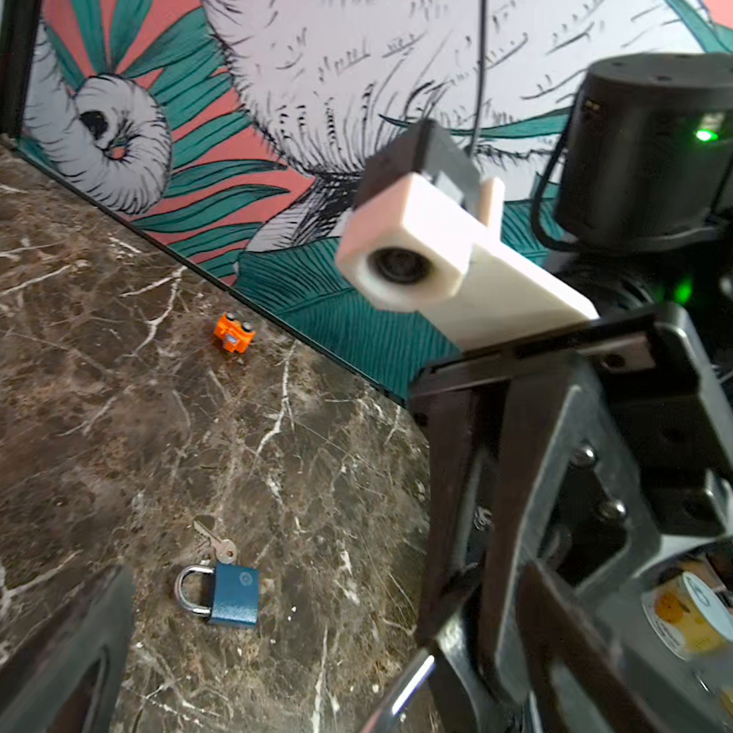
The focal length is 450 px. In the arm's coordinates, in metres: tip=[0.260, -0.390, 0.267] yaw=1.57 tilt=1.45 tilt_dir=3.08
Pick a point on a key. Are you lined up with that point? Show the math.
Key: pixel (217, 542)
Going straight down, the gripper lands: below the picture
Gap right in the picture ≈ 0.040 m
Gap up in the picture ≈ 0.160 m
Picture right, in the arm's axes = (cos(yaw), sin(yaw)) = (cos(1.57), sin(1.57)) = (0.001, 1.000)
Picture up, in the arm's axes = (-sin(yaw), cos(yaw)) = (-1.000, 0.001)
Move = gap right × picture right + gap up × picture up = 0.040 × (0.001, 1.000) + 0.160 × (-1.000, 0.001) = (-0.160, 0.040) m
New position = tip + move = (0.260, -0.390) + (-0.160, 0.040) = (0.100, -0.350) m
Length of the move = √((-0.160)² + 0.040²) = 0.165 m
Lined up (within 0.02 m)? 0.165 ≥ 0.02, so no
